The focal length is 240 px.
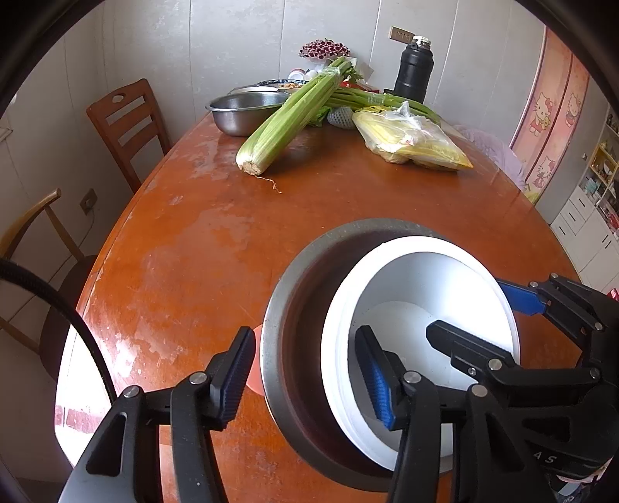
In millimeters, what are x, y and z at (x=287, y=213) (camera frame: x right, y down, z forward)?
(-21, -62, 249)

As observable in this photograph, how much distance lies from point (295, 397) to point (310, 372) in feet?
0.042

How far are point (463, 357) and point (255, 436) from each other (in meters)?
0.131

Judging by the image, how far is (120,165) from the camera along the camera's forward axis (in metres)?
0.607

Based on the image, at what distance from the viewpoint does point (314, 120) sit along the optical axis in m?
0.415

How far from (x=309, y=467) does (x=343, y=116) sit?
1.712 feet

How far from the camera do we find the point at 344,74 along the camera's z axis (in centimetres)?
36.6

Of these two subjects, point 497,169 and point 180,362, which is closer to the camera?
point 180,362

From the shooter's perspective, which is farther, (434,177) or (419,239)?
(434,177)

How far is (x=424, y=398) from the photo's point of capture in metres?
0.063

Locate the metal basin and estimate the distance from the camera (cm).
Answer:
[247,110], 31.1 cm

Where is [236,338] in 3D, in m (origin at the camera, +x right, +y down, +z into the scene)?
(-0.032, 0.031, 0.102)

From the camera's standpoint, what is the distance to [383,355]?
0.090 metres

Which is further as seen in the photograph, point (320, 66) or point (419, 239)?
point (320, 66)

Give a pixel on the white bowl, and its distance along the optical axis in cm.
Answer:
[433, 279], 12.3 cm

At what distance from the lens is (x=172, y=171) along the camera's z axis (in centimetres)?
29.9

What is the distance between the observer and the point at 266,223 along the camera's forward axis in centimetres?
23.7

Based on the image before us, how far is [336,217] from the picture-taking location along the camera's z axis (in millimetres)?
250

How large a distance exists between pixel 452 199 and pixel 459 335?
293 mm

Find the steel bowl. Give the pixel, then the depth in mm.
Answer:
(294, 309), 102 mm

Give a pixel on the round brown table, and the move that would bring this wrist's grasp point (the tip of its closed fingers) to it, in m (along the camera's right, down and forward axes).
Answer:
(317, 216), offset (0.012, -0.092, 0.119)
